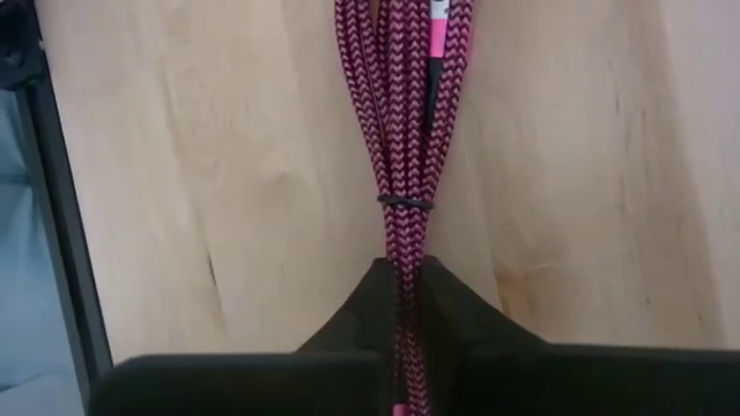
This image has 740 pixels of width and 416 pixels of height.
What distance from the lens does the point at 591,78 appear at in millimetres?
89

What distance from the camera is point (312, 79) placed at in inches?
4.21

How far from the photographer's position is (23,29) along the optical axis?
133mm

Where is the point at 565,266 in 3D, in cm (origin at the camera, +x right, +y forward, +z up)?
(5.0, 9.4, -1.4)

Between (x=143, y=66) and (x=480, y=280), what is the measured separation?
0.124m

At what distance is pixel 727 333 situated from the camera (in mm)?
87

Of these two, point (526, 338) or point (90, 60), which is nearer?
point (526, 338)

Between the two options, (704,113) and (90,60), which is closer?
(704,113)

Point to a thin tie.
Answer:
[405, 201]

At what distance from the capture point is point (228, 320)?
0.122 m

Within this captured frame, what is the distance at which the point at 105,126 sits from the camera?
12.8 centimetres

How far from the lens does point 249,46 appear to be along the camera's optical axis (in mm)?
111

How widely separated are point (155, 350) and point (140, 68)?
97mm

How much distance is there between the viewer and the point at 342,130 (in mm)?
106

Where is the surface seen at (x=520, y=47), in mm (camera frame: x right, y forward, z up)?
(38, 92, 40)

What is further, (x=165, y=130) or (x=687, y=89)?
(x=165, y=130)

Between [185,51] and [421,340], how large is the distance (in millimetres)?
111

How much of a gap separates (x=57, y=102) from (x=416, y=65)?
129mm
